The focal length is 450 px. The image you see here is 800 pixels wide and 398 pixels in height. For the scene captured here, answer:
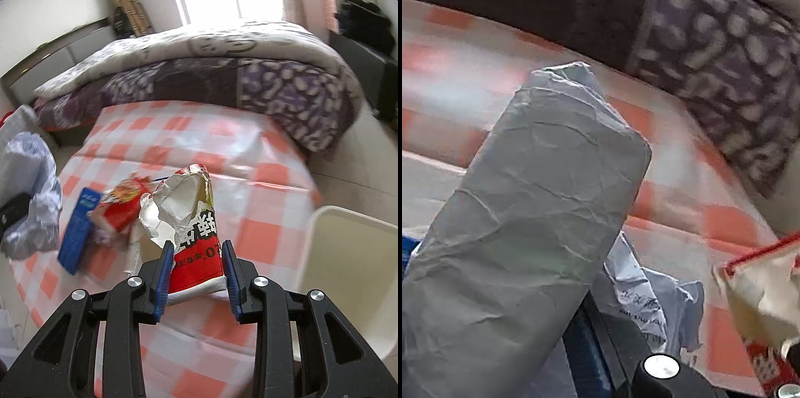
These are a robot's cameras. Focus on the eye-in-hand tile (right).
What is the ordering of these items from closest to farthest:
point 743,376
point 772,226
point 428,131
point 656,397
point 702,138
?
point 656,397 < point 743,376 < point 428,131 < point 702,138 < point 772,226

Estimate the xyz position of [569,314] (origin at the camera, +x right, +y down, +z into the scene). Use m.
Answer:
(-0.006, 0.025, 0.098)

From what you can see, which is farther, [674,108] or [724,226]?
[674,108]

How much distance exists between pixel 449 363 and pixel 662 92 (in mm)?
500

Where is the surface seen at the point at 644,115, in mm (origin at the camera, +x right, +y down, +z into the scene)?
(49, -89, 487)

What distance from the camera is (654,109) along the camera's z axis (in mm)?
502

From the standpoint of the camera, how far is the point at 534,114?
4.06 inches

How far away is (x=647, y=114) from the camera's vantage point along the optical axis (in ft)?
1.602

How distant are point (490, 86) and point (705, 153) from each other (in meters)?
0.240

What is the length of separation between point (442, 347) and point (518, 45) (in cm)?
46.5

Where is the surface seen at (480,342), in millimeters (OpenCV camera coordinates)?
(-24, 31, 91)

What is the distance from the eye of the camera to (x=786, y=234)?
842 millimetres

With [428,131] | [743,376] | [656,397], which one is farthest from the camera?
[428,131]

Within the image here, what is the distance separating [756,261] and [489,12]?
1.475 ft

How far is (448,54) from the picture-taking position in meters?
0.452

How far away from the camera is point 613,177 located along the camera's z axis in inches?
4.00

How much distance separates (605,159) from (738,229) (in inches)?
13.60

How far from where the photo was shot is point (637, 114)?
1.583 ft

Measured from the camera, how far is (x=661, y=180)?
42.6 cm

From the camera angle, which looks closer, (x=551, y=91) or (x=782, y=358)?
(x=551, y=91)

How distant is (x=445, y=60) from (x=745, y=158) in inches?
15.40

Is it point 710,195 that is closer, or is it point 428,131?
point 428,131

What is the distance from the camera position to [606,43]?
0.540 meters
